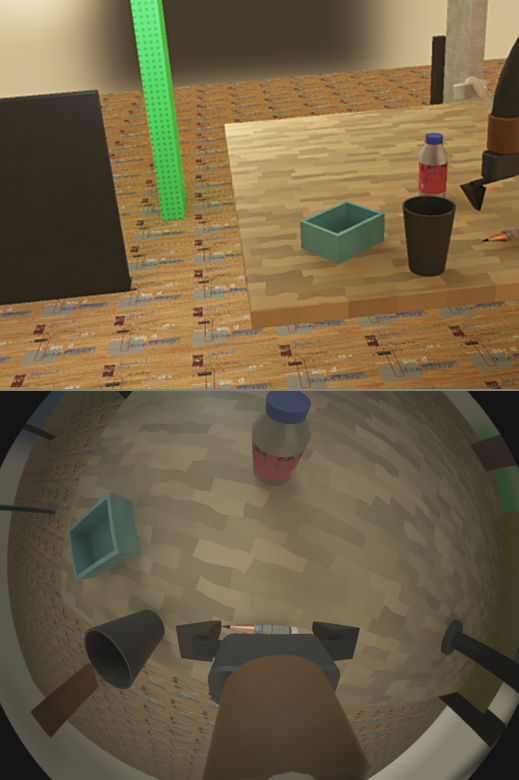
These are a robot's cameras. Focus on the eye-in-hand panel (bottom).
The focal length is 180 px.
> Horizontally speaking, is the tray @ 99,539 right of the tool tip? True or false?
false
> Robot, how far up or down in your own frame do you need to shift to line up with the marker @ 262,629, in mm? Digits only. Use signs: + is up.
-20
> Estimate how far the marker @ 262,629 sits to the left or right of the gripper tips. In mm, please. Digits only. Use signs: + is right.
-4
> Which direction, up or down in its own view, must the hand go to point right at the tray @ 99,539?
up
> Along the approach axis only, how far from the fingertips to the marker @ 262,629, in mm? Digits only.
36
